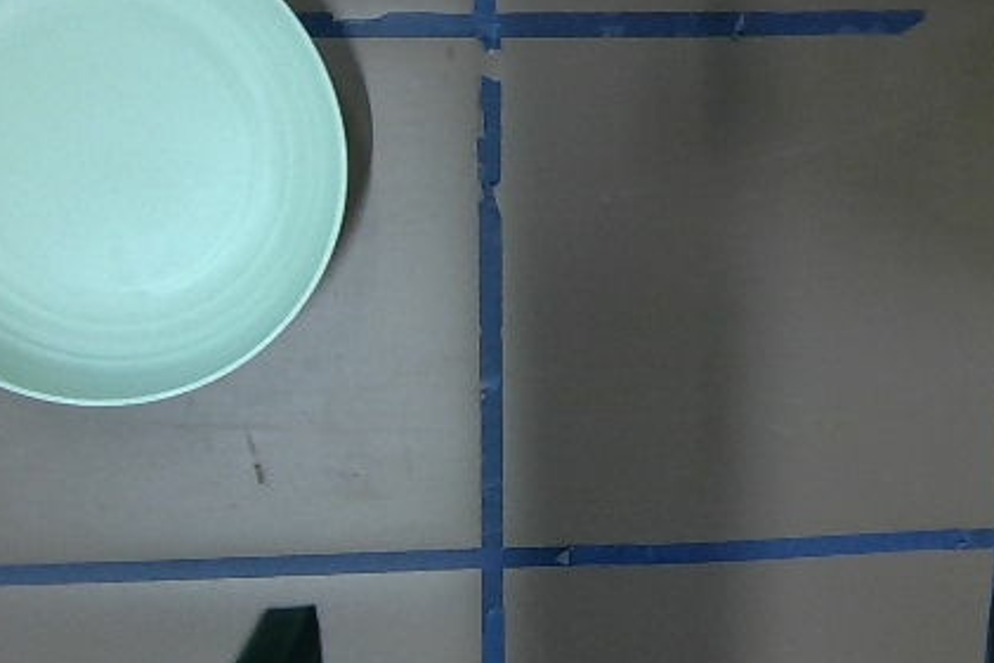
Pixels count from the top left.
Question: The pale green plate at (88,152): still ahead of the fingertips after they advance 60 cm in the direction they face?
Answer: No

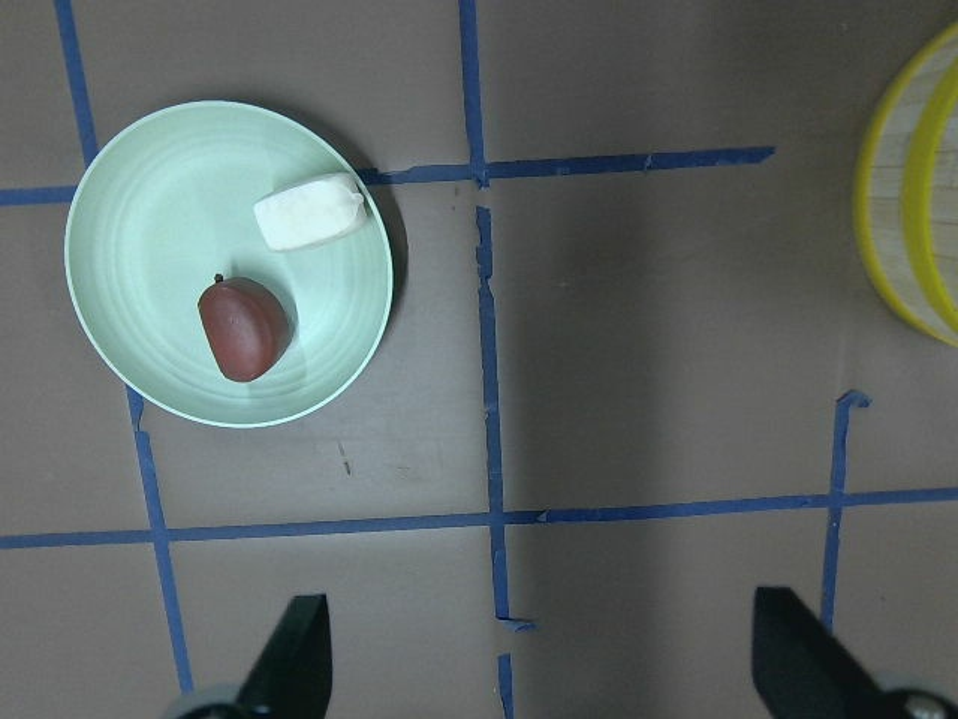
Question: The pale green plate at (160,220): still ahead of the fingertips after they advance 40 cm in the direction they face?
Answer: No

